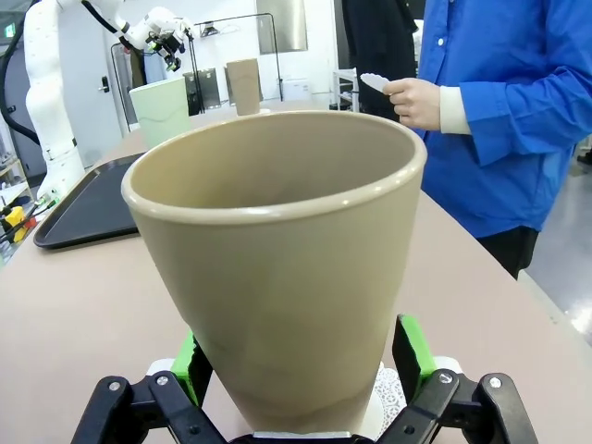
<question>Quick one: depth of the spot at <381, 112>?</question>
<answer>Looks like 2.212 m.</answer>
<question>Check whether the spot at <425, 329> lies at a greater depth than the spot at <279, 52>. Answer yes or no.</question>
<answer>no</answer>
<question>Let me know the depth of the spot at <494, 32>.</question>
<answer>About 0.376 m from the camera.</answer>
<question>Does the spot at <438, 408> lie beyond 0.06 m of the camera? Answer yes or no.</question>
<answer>yes</answer>
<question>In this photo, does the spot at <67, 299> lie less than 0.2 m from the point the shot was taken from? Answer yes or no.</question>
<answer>no</answer>
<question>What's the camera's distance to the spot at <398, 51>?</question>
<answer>Approximately 1.905 m.</answer>
